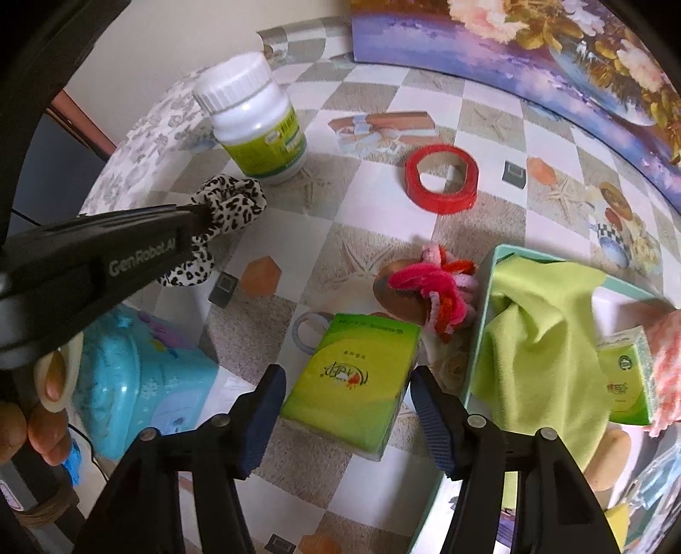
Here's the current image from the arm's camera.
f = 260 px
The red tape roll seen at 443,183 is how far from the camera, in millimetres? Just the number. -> 167
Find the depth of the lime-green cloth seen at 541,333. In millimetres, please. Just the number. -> 113
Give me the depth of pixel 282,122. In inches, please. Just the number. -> 5.5
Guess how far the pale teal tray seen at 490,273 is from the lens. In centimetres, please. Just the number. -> 11.7
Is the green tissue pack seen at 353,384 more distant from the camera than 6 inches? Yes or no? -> No
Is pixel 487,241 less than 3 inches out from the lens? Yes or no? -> No
